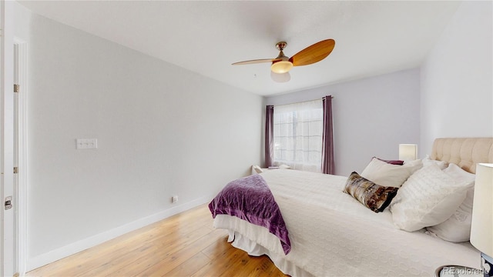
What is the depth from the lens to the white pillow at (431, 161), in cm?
142.0
